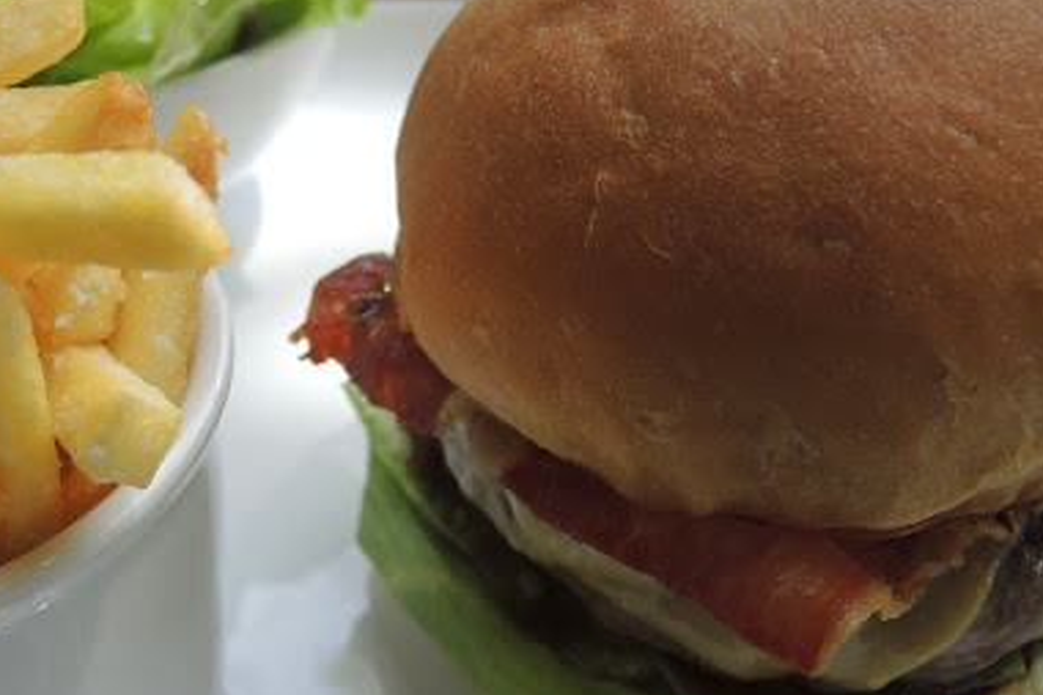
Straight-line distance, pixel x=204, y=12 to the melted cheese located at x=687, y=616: 146mm.
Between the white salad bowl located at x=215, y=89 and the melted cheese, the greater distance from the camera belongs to the white salad bowl.
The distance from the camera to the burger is 225mm.
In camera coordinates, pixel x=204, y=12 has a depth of 343mm.
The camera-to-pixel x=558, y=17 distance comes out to 249mm.
